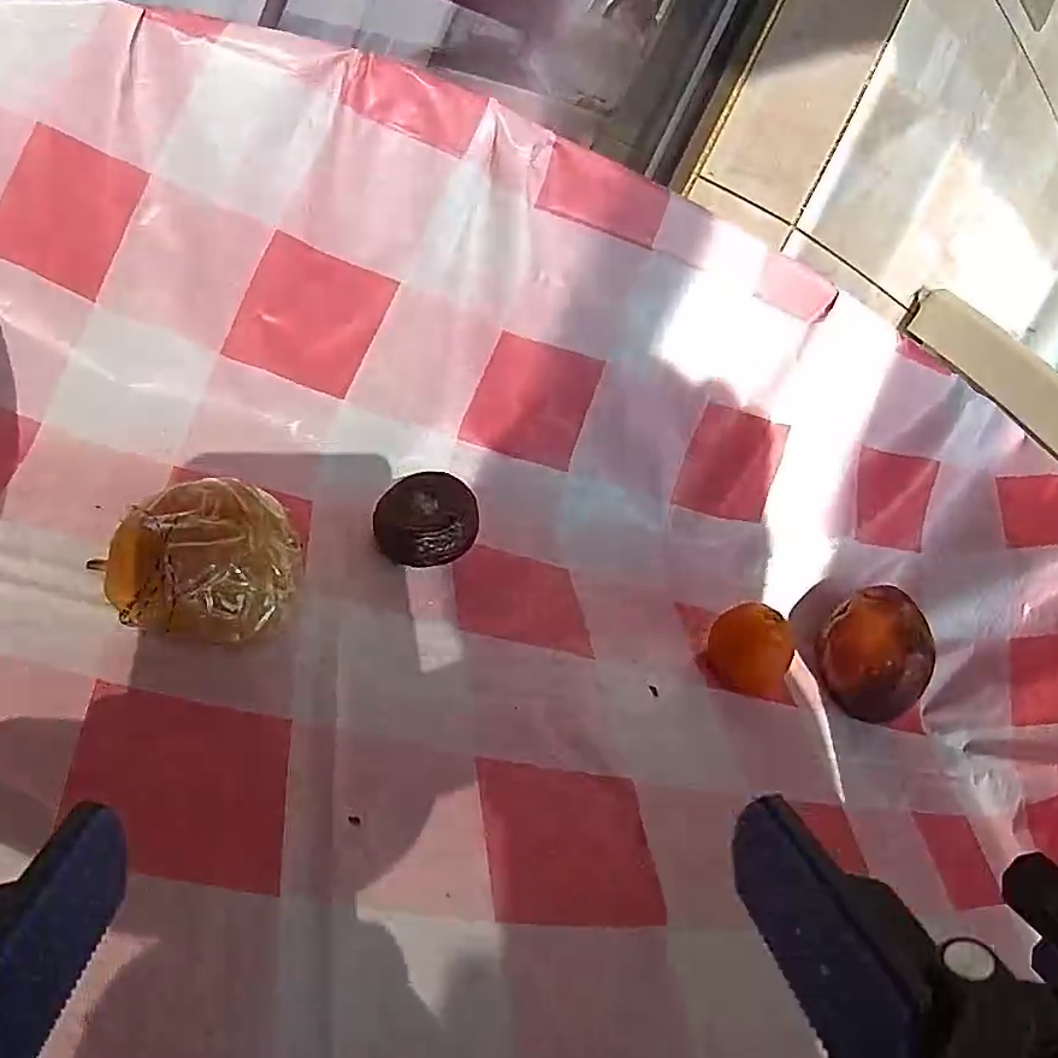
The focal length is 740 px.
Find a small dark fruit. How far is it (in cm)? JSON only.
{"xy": [427, 524], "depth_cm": 26.5}
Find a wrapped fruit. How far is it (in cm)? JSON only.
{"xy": [208, 577], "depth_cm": 20.1}
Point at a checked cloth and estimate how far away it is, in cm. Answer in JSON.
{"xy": [315, 313], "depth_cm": 27.5}
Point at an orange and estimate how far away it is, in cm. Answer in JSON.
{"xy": [751, 645], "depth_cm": 28.6}
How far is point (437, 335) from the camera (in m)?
0.291
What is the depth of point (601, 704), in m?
0.260
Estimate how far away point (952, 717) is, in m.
0.336
